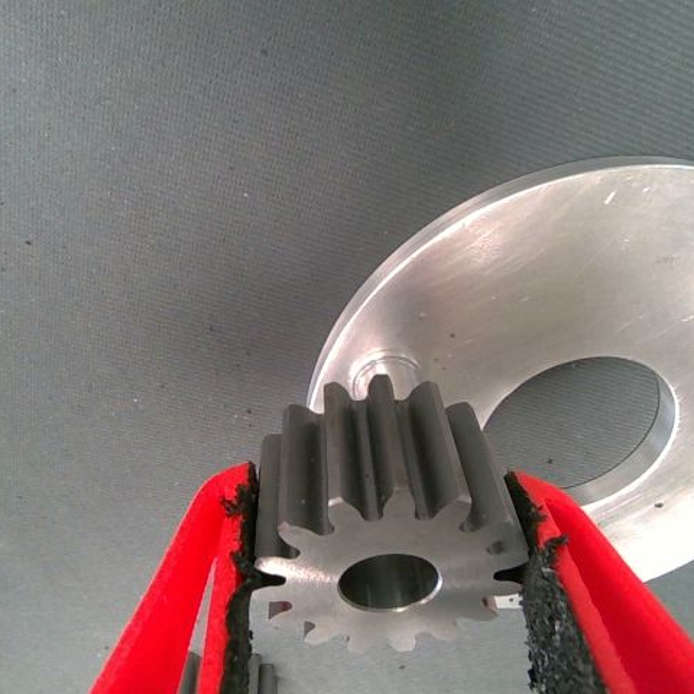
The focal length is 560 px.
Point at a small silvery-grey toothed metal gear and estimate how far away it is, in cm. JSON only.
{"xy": [391, 528], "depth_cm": 7.7}
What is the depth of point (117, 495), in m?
0.153
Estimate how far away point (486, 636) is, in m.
0.195
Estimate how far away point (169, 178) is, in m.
0.111
